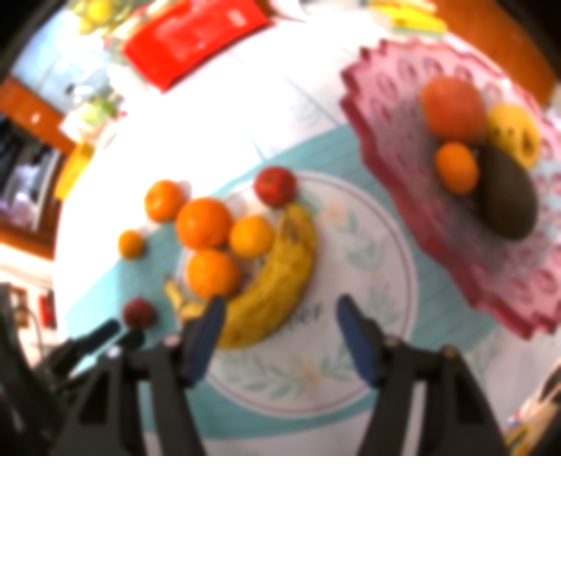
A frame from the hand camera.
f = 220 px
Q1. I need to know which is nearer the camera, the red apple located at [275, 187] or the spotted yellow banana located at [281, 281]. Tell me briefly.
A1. The spotted yellow banana, by the look of it.

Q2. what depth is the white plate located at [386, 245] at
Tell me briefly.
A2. Maybe 0.145 m.

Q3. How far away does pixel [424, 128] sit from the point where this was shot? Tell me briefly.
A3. About 0.142 m.

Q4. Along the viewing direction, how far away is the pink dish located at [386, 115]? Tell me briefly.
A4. 0.127 m.

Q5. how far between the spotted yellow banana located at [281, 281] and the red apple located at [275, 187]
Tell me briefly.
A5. About 0.067 m.

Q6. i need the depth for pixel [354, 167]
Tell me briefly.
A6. About 0.167 m from the camera.

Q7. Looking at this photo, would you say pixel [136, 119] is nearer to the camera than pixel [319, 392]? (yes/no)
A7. no

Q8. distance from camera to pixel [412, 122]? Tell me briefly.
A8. 0.140 m or so.

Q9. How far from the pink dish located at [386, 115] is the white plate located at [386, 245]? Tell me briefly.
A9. approx 0.099 m

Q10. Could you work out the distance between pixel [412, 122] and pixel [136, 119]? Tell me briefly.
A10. Close to 0.484 m.

